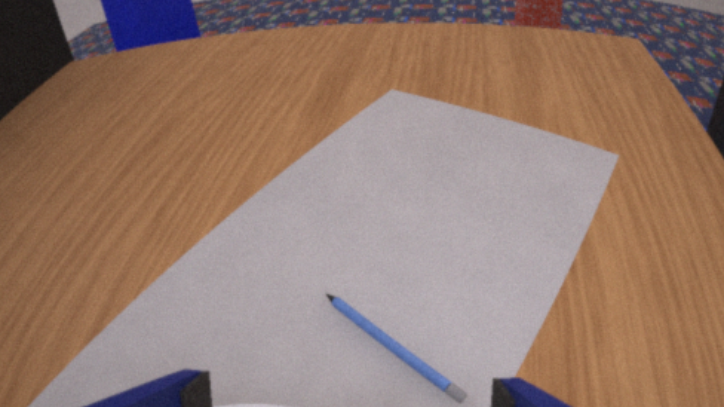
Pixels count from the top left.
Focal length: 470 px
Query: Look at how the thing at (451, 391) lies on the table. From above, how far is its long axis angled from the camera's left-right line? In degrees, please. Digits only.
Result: 46
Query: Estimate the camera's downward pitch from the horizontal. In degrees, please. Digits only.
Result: 40
